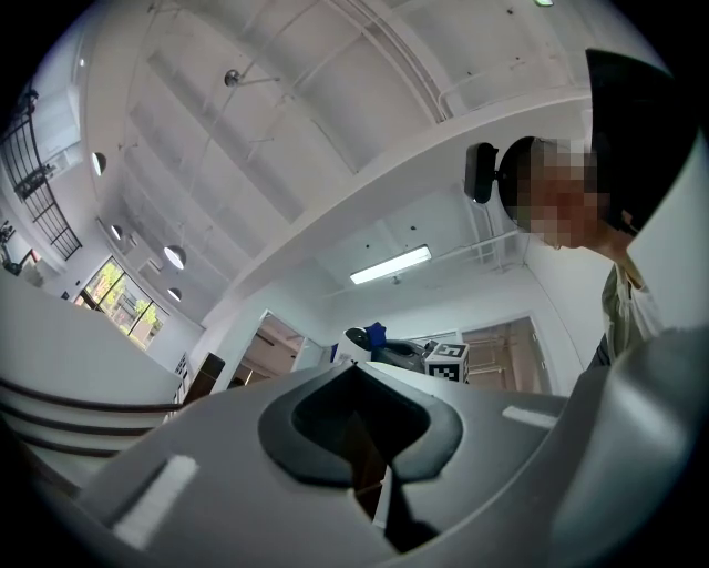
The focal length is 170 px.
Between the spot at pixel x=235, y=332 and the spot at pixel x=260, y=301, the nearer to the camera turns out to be the spot at pixel x=235, y=332.
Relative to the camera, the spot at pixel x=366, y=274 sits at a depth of 8 feet.
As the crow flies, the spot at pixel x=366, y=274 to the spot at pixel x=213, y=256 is 13 feet.
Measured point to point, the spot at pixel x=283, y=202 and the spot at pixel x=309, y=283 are 6 feet apart.
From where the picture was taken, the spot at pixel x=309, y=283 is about 12 feet away.
